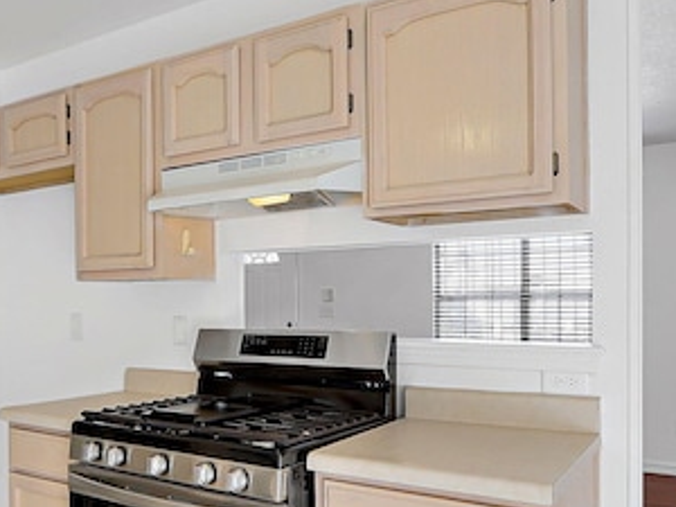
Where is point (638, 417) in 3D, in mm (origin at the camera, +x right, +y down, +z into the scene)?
(821, 461, 2159)

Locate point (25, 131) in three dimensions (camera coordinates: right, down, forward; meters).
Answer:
(-1.30, -0.51, 2.99)

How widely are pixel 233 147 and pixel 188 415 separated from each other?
871mm

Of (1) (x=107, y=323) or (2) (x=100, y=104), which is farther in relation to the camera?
(1) (x=107, y=323)

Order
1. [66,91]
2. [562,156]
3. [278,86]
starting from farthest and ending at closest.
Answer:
[66,91]
[278,86]
[562,156]

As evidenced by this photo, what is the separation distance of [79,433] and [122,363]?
1.01 m

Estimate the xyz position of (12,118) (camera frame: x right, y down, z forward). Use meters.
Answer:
(-1.39, -0.58, 3.05)

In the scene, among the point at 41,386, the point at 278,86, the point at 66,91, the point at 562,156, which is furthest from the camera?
the point at 41,386

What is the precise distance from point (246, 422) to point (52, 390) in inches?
66.3

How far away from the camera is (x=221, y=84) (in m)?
2.45

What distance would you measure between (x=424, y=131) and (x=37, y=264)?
7.38ft

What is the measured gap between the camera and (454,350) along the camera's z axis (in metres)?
2.38

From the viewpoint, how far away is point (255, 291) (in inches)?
111

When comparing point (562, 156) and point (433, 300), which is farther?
point (433, 300)

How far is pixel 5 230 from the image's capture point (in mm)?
3615

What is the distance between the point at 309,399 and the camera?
248 cm

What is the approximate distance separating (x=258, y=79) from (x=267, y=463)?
1212 millimetres

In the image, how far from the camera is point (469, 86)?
2.03m

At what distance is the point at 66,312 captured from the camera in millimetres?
3388

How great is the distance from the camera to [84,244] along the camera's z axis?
2761 mm

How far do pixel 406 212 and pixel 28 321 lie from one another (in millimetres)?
2235

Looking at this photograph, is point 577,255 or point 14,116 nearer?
point 577,255

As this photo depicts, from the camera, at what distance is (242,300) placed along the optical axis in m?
2.88
